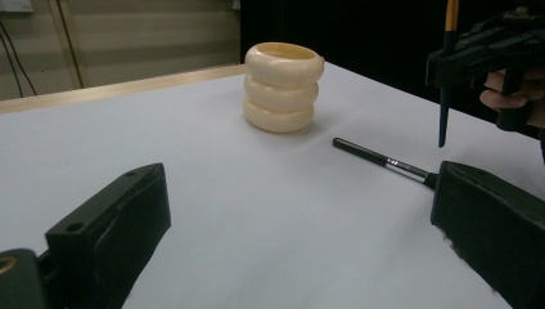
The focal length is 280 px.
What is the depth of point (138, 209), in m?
0.07
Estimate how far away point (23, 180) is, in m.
0.25
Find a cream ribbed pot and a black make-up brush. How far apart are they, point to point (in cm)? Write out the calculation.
Cream ribbed pot: pixel (283, 88), depth ≈ 34.3 cm
Black make-up brush: pixel (383, 160), depth ≈ 34.0 cm
Offset across the image ≈ 15.1 cm
Depth offset = 34.3 - 34.0 = 0.3 cm
Straight-line distance = √(offset across the image² + depth offset²) = √(15.1² + 0.3²) = 15.1 cm
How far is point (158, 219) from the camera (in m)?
0.08
